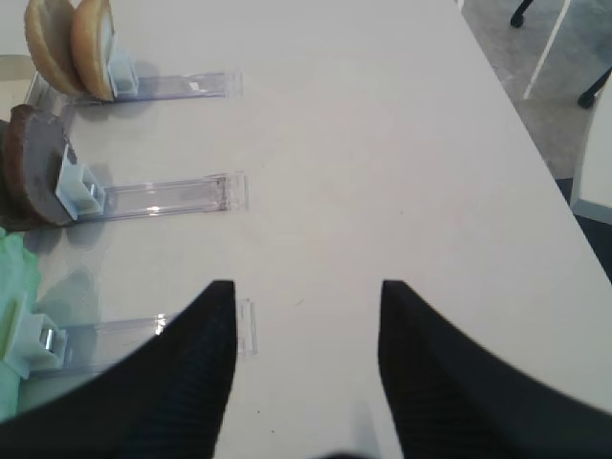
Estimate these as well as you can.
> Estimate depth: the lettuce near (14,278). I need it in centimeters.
29
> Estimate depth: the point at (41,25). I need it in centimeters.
39
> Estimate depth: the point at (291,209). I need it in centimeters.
40
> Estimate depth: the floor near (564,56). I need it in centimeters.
182
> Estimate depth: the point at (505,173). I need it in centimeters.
43
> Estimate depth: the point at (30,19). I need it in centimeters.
39
